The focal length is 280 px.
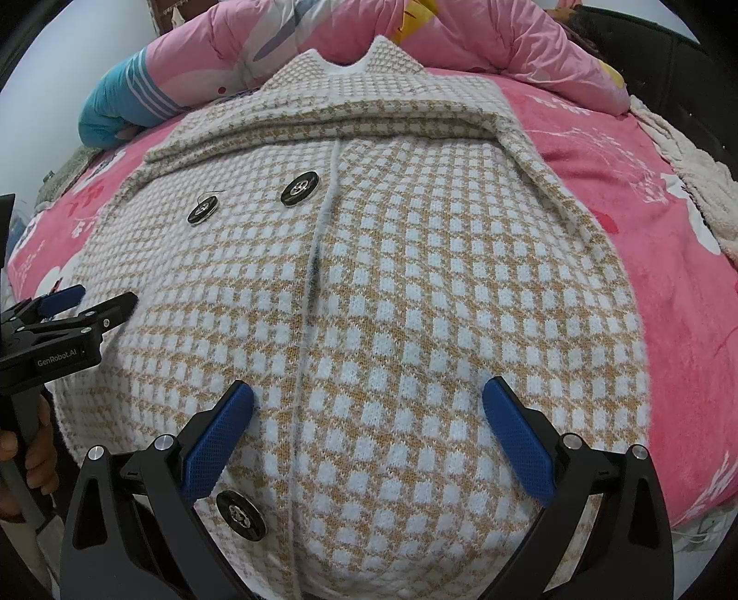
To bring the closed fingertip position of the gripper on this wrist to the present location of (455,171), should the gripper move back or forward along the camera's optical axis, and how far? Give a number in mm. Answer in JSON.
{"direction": "forward", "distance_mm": 37}

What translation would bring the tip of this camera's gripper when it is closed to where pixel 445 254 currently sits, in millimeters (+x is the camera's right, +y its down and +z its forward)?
(37, -61, 3)

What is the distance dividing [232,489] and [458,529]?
91mm

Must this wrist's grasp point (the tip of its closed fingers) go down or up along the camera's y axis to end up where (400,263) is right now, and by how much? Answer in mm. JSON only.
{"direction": "up", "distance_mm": 55}

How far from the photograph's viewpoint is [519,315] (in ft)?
0.38

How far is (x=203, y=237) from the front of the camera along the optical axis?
157 mm

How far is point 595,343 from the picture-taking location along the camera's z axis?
0.10m

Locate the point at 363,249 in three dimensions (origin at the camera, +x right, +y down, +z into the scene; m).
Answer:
(-0.001, -0.026, 0.129)

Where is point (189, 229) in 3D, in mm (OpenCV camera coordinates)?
(-125, -53, 169)

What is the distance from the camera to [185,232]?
0.550ft

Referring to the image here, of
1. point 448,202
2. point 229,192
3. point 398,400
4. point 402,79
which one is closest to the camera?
point 398,400

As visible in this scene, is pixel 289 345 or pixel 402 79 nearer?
pixel 289 345

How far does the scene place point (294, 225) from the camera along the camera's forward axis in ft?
0.46

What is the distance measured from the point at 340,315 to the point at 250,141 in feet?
0.66

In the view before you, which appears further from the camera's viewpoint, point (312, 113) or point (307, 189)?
point (312, 113)

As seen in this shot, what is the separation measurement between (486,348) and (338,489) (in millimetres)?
80

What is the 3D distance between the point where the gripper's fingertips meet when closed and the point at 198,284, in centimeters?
10.1

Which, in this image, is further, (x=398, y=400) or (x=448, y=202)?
(x=448, y=202)

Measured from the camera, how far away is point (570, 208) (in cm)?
12.8

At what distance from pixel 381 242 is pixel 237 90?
0.70m

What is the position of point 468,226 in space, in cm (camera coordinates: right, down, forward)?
(5.4, -4.1, 13.9)

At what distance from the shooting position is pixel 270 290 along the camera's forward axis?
121mm

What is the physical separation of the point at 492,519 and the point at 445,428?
4.3 centimetres

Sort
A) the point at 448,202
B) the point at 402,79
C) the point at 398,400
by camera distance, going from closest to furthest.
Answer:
1. the point at 398,400
2. the point at 448,202
3. the point at 402,79

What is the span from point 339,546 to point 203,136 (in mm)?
334

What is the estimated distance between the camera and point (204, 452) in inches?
2.63

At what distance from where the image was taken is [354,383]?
0.10 metres
